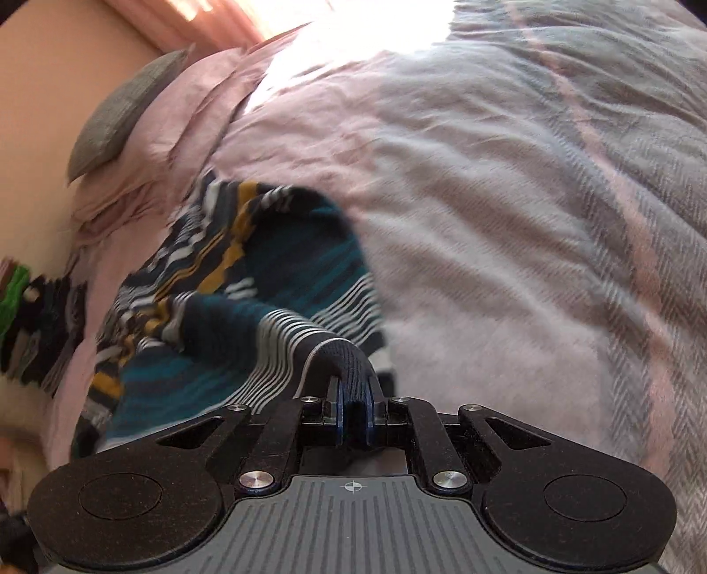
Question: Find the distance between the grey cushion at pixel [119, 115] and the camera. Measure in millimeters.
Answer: Roughly 558 mm.

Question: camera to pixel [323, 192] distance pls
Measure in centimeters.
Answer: Roughly 39 cm.

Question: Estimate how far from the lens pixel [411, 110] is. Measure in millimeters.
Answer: Roughly 377 mm.

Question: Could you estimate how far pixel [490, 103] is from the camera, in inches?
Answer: Roughly 13 in.

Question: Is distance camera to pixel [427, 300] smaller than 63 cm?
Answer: Yep.

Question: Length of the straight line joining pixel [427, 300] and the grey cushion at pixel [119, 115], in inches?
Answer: Roughly 33 in.

